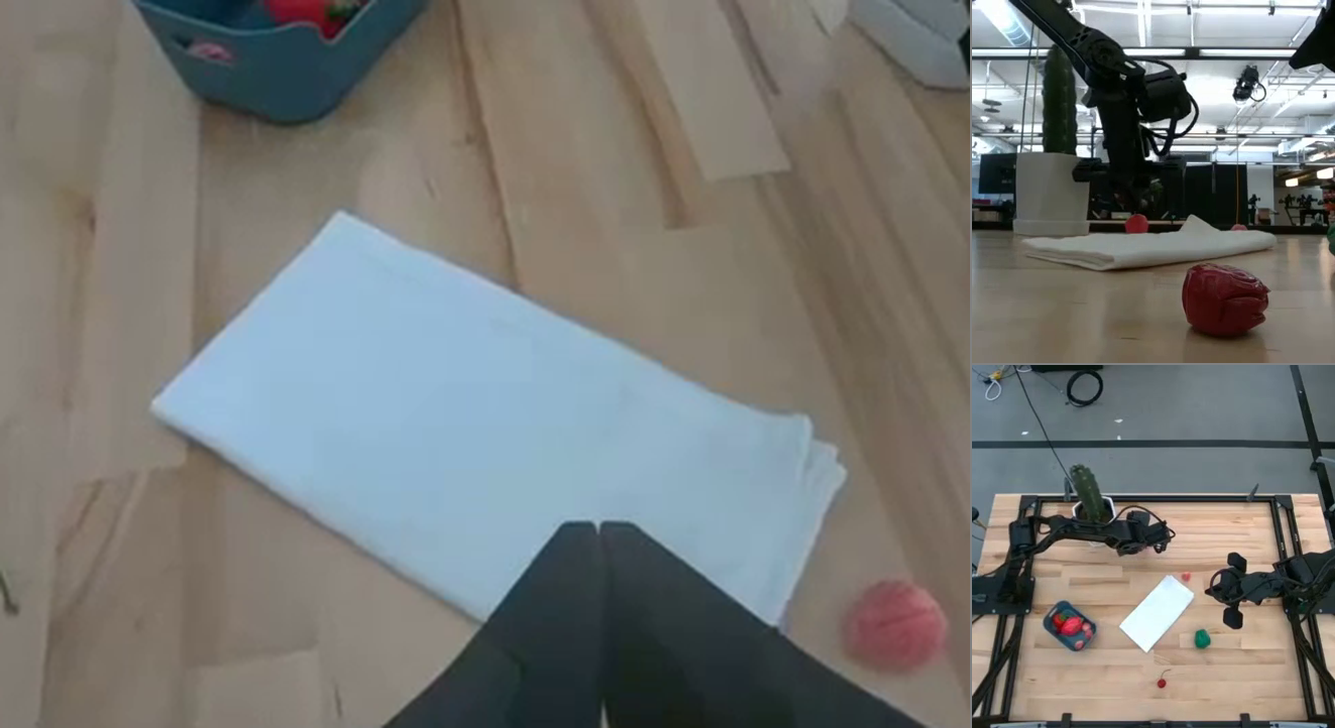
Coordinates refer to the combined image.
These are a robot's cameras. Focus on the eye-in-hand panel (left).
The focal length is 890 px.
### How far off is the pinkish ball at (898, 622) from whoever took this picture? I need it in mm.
Looks like 265 millimeters.

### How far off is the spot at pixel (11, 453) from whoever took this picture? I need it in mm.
Looks like 345 millimeters.

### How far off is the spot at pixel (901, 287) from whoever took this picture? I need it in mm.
Looks like 361 millimeters.

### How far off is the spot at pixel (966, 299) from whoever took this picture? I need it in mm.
Looks like 356 millimeters.

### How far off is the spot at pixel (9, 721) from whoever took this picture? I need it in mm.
Looks like 288 millimeters.

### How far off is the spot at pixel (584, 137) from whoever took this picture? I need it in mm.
Looks like 424 millimeters.

